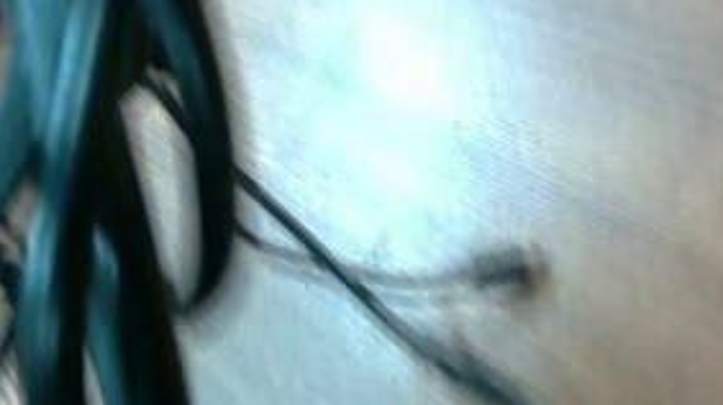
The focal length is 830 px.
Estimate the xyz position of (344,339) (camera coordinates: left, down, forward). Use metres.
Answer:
(0.007, 0.047, 0.288)

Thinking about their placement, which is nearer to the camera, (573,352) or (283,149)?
(573,352)

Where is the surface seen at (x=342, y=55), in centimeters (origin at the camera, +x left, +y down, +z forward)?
(0.9, -5.8, 33.0)

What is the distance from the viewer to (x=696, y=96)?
0.263m

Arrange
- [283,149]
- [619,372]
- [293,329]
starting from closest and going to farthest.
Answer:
[619,372]
[293,329]
[283,149]

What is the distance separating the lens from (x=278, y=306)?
0.304 m

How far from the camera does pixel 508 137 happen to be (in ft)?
0.936

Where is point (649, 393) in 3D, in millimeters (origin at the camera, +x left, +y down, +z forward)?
(-79, 53, 241)

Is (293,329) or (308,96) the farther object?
(308,96)

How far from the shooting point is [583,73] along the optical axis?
0.281 meters

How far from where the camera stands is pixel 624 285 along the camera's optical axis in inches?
9.97

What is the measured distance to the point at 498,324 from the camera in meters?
0.266

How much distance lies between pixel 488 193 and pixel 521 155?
1.6 centimetres

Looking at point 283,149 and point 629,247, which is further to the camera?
point 283,149

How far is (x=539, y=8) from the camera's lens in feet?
0.973

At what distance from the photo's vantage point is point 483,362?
264 mm

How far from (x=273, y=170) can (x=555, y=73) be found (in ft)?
0.363

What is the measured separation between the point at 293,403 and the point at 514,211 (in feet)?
0.326

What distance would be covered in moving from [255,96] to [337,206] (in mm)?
68

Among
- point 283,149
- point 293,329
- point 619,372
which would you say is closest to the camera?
point 619,372

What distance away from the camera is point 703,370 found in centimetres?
23.7

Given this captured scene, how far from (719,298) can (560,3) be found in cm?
11.2

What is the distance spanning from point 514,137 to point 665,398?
0.310 feet
